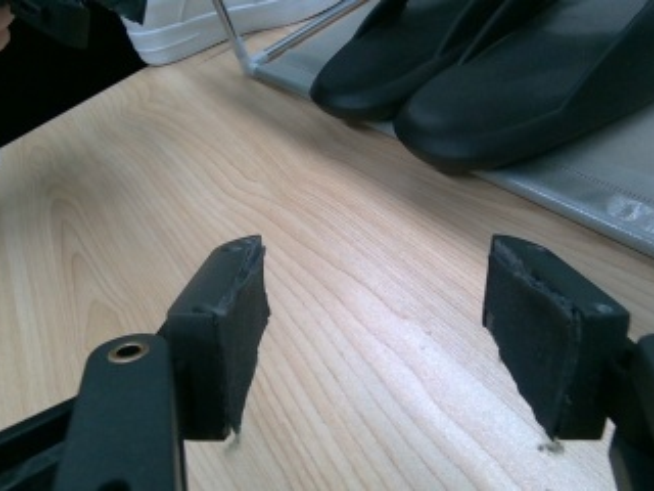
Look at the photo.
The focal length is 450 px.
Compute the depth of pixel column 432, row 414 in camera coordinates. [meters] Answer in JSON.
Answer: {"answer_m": 0.177}
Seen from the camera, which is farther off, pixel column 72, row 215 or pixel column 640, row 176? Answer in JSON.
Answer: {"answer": "pixel column 72, row 215"}
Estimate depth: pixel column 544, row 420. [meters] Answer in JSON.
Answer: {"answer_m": 0.077}
